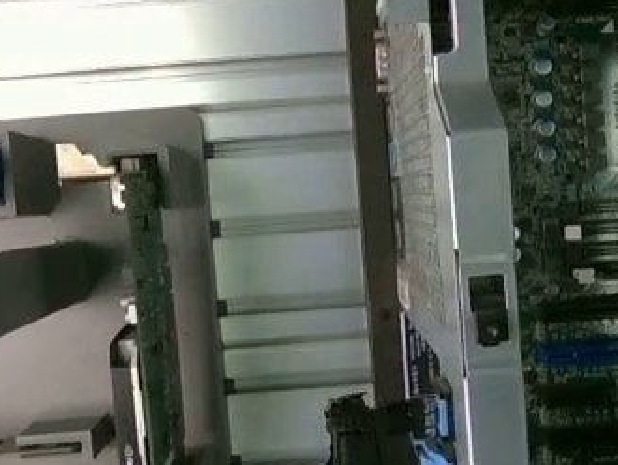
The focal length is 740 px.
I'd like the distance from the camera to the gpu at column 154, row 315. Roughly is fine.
12 inches
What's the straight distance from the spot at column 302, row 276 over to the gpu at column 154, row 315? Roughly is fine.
3 inches
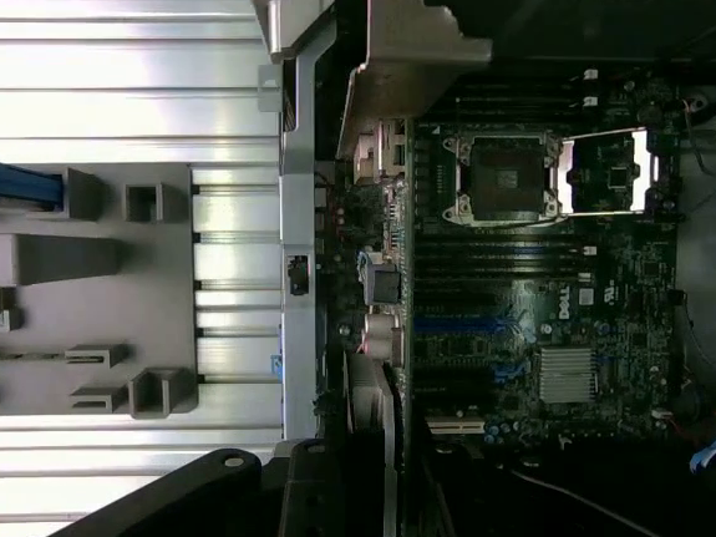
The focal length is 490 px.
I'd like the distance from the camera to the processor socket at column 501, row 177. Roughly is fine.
15 inches
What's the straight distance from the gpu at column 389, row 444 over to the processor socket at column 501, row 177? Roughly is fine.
12 inches
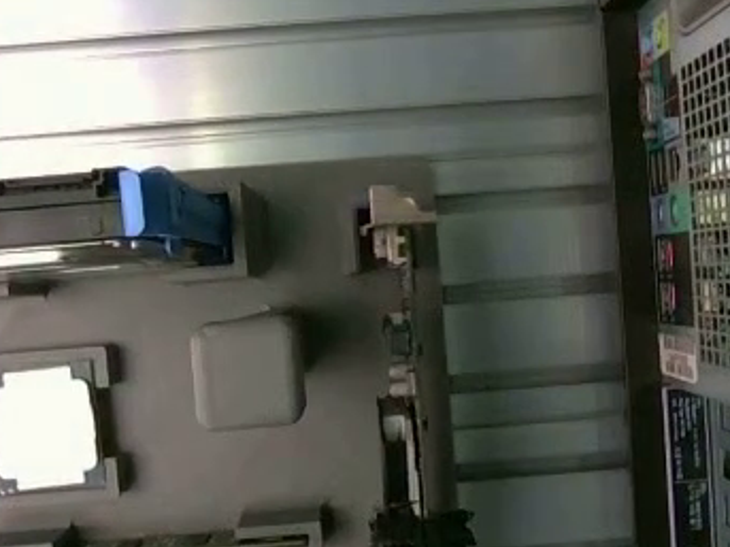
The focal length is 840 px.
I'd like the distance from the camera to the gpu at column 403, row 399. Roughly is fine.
12 inches
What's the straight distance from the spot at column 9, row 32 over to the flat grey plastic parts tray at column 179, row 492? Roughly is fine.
8 inches
